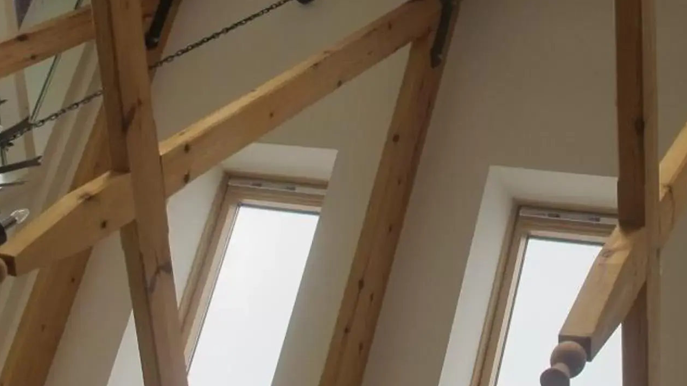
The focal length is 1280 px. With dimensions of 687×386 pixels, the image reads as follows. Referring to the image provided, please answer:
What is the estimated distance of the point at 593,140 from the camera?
14.4 ft

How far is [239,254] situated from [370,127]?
2.55 feet

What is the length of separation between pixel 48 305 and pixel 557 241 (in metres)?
1.87

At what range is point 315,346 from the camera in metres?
4.45

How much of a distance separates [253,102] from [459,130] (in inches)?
40.0

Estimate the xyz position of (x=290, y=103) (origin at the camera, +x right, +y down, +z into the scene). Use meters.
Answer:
(-0.17, -0.29, 4.09)

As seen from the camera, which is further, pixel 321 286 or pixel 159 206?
pixel 321 286

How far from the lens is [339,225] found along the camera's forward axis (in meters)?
4.61

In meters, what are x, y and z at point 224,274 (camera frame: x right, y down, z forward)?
(-0.45, 0.31, 5.05)

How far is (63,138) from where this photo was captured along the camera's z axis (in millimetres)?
5141

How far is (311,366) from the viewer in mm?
4423

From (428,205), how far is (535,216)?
413mm

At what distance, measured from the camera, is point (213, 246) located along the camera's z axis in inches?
201

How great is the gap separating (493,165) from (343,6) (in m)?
0.97

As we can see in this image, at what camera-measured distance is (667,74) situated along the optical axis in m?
4.37

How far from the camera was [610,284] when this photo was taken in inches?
105

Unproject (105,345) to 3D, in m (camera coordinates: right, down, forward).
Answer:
(-0.86, 0.55, 4.84)

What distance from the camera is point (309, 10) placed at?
16.6ft

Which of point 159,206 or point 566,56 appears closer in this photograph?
point 159,206

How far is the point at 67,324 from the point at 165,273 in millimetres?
1741
